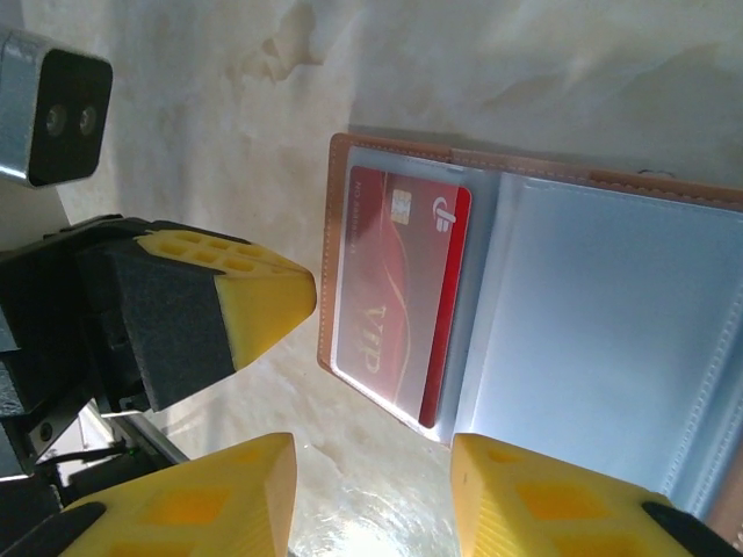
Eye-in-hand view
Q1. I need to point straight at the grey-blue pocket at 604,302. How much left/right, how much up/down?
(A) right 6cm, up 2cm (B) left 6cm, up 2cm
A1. (A)

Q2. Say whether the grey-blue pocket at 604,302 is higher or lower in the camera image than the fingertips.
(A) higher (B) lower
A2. (A)

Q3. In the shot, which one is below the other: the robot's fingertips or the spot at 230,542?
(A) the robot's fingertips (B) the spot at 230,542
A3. (B)

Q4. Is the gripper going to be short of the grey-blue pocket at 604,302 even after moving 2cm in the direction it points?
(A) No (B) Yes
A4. (B)

